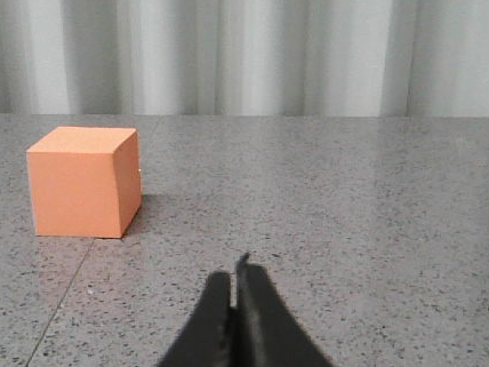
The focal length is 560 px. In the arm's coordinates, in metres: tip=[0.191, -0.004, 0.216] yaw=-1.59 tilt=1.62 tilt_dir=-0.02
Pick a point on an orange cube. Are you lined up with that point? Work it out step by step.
Orange cube: at (83, 182)
Where the gripper would land if lowered vertically: below the image
Error right in the image ≈ -0.103 m
Error up in the image ≈ 0.253 m
Image right, in the arm's axes = (cos(yaw), sin(yaw)) = (cos(-1.59), sin(-1.59)) = (-0.019, -1.000)
Image up, in the arm's axes = (-sin(yaw), cos(yaw)) = (1.000, -0.019)
Move = error right · image right + error up · image up = -0.103 · (-0.019, -1.000) + 0.253 · (1.000, -0.019) = (0.255, 0.098) m
Goal = tip + move = (0.191, -0.004) + (0.255, 0.098) = (0.446, 0.094) m
Length of the move = √(0.255² + 0.098²) = 0.273 m
Lined up (within 0.02 m)? 0.273 ≥ 0.02, so no
